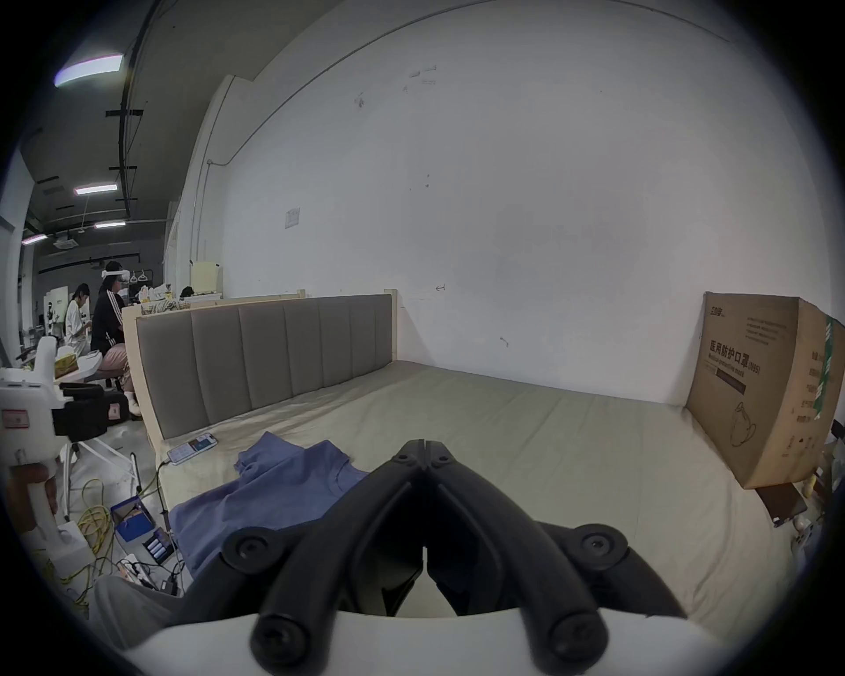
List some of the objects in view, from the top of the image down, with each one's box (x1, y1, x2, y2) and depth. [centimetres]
- gray upholstered headboard: [136, 294, 393, 439], 54.1 cm
- blue shirt: [170, 432, 367, 577], 39.0 cm

